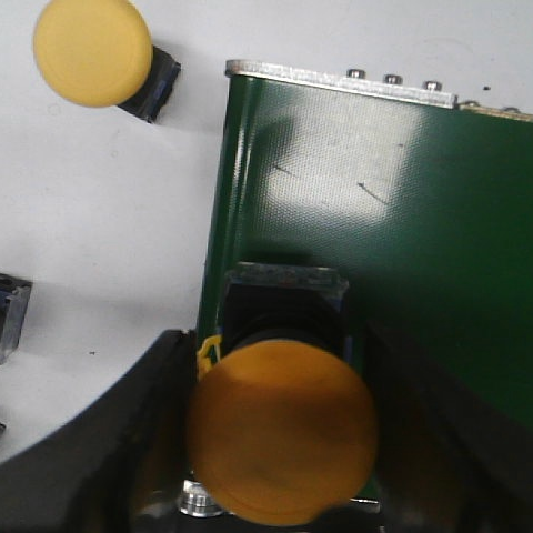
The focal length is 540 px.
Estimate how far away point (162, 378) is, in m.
0.10
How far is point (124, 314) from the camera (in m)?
0.27
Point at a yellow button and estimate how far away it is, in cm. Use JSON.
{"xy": [91, 43], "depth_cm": 17.9}
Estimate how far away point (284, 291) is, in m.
0.14
